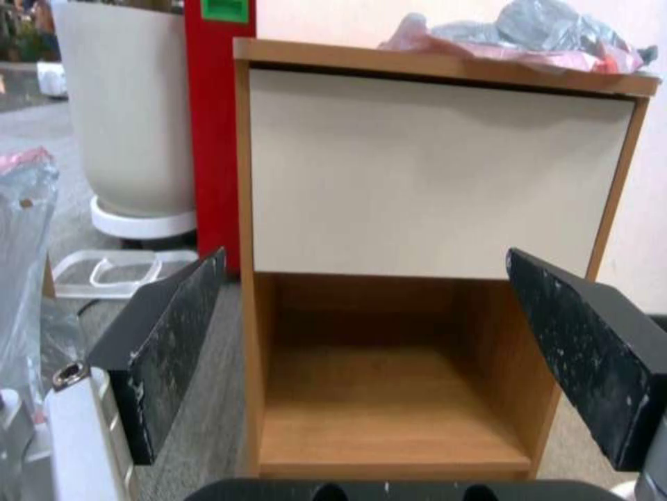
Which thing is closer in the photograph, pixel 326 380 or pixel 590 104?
pixel 590 104

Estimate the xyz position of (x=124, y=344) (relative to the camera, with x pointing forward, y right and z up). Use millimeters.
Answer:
(79, -49, -16)

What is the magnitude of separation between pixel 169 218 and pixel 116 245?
0.191 m

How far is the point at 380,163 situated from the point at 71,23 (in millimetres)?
864

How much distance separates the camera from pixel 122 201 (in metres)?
0.913

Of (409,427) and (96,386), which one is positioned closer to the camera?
(96,386)

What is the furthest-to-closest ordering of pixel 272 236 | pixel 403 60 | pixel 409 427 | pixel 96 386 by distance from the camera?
pixel 409 427
pixel 272 236
pixel 403 60
pixel 96 386

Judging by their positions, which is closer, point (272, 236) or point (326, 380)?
point (272, 236)

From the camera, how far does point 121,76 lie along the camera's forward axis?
80.3 cm

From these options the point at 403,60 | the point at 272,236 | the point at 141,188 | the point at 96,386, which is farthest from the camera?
the point at 141,188

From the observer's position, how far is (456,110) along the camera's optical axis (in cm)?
30.2

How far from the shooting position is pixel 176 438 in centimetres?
53.5

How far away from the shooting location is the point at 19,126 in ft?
7.064

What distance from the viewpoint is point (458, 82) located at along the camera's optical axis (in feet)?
0.980

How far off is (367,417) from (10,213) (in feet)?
1.828

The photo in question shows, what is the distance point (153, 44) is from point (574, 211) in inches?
34.96

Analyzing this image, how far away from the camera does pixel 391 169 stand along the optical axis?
31.7 cm

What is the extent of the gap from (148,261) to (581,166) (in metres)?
0.968

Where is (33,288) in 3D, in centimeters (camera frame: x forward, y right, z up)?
(40.8, -36.8, -3.4)

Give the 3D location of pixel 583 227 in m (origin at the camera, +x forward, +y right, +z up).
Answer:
(0.345, 0.255, 0.018)

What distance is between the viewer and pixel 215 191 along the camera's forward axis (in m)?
0.826

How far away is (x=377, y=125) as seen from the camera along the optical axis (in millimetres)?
303

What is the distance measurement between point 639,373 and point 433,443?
1.448 ft
